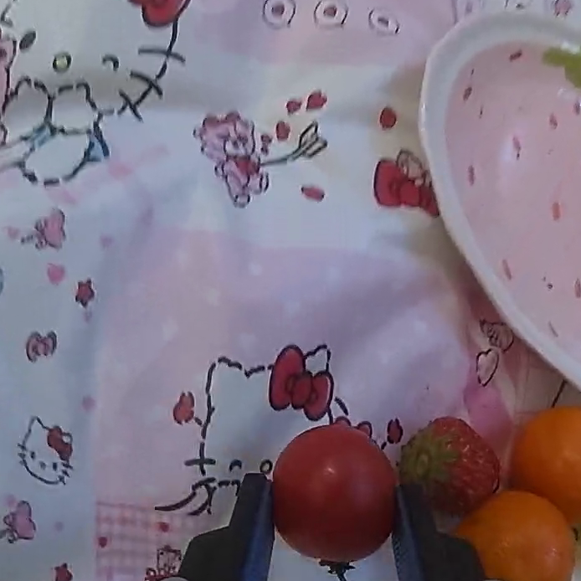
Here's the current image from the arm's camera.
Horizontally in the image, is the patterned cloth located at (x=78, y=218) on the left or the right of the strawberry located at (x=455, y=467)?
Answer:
left
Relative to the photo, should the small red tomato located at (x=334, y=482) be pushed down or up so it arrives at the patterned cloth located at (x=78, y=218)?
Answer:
up
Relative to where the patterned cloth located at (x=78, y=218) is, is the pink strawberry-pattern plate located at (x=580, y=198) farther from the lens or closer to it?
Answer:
farther
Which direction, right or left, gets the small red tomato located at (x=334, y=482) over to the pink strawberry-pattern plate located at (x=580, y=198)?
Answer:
right
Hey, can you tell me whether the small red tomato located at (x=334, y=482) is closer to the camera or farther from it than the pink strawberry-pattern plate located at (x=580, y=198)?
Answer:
closer
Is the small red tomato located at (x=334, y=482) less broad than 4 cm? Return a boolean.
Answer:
true
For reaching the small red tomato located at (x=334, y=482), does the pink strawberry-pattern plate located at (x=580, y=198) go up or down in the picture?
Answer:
down
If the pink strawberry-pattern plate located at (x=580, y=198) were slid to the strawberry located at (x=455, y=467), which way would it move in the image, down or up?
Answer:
down
